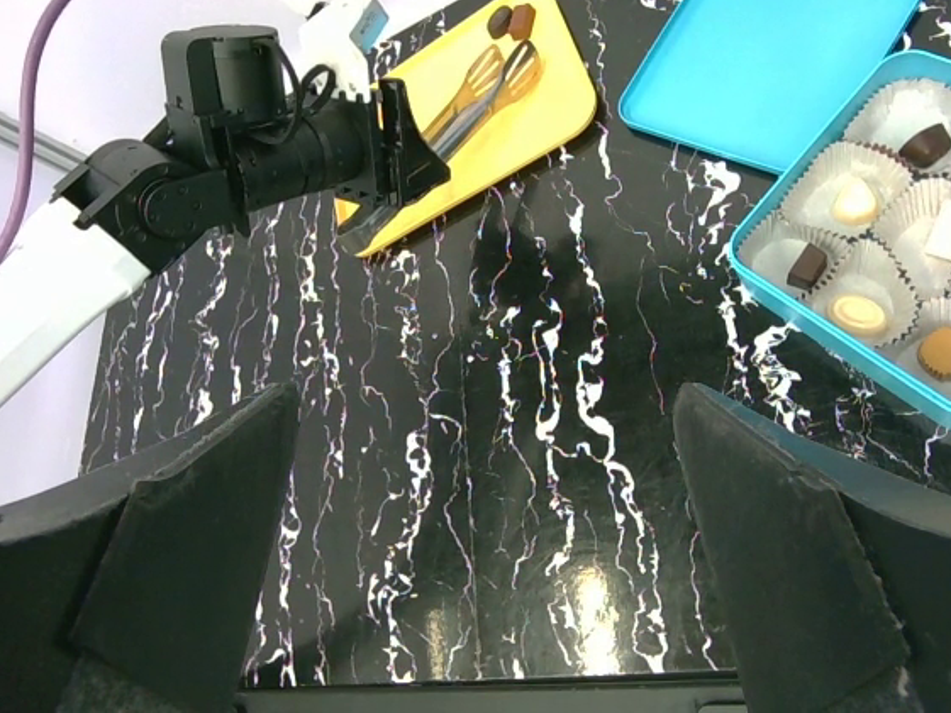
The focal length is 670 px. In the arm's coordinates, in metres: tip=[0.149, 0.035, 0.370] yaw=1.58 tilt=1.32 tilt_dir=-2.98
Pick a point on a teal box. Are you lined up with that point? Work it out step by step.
Teal box: at (773, 298)
Going straight down, the gripper lands at: (768, 529)
Error right in the picture: about 0.033 m
Error up in the picture: about 0.143 m
Picture right, in the arm's axes = (cos(yaw), sin(yaw)) = (cos(1.58), sin(1.58)) = (-0.009, 1.000)
Picture up, in the arm's axes = (-sin(yaw), cos(yaw)) = (-1.000, -0.009)
Move = error right * picture right + error up * picture up = 0.033 * (-0.009, 1.000) + 0.143 * (-1.000, -0.009) = (-0.143, 0.032) m
Goal = tip + move = (0.149, 0.035) + (-0.143, 0.032) = (0.006, 0.067) m
Length of the move = sqrt((-0.143)^2 + 0.032^2) = 0.147 m
Lined up (within 0.02 m)? 0.147 >= 0.02, so no
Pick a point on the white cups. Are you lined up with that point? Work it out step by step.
White cups: at (928, 222)
Going straight down, the gripper lands at: (768, 529)
Error right in the picture: about 0.133 m
Error up in the picture: about 0.183 m
Picture right, in the arm's axes = (cos(yaw), sin(yaw)) = (cos(1.58), sin(1.58)) = (-0.009, 1.000)
Picture up, in the arm's axes = (-sin(yaw), cos(yaw)) = (-1.000, -0.009)
Move = error right * picture right + error up * picture up = 0.133 * (-0.009, 1.000) + 0.183 * (-1.000, -0.009) = (-0.184, 0.131) m
Goal = tip + move = (0.149, 0.035) + (-0.184, 0.131) = (-0.035, 0.166) m
Length of the move = sqrt((-0.184)^2 + 0.131^2) = 0.226 m
Lined up (within 0.02 m)? 0.226 >= 0.02, so no
